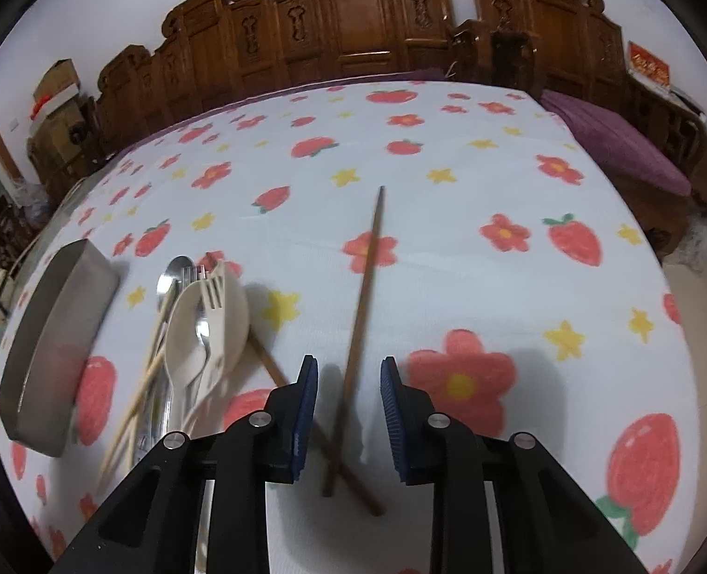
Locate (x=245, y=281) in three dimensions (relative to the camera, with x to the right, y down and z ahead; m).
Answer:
(-0.072, -0.004, 0.184)

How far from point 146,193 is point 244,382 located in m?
0.36

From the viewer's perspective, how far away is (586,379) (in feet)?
0.36

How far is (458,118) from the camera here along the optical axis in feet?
0.97

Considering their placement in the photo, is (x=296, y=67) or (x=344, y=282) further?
(x=296, y=67)

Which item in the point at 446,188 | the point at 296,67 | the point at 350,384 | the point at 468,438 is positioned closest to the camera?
the point at 468,438

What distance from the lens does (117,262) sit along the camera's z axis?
0.24m

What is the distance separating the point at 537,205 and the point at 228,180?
0.987ft

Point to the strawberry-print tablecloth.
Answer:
(444, 135)

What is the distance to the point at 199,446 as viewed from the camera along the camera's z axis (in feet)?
0.22

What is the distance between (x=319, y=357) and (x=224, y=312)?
0.06 meters

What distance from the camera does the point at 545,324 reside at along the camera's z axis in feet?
0.44

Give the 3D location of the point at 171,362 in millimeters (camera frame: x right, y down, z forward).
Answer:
(-106, 43, 138)

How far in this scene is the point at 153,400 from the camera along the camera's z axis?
0.14m

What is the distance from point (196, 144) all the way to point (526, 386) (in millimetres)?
545

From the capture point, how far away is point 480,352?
0.432 ft

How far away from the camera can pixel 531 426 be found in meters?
0.10

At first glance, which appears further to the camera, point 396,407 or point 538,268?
point 538,268

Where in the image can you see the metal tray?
[49,349]

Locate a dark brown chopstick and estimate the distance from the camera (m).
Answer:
[363, 303], 0.160 m
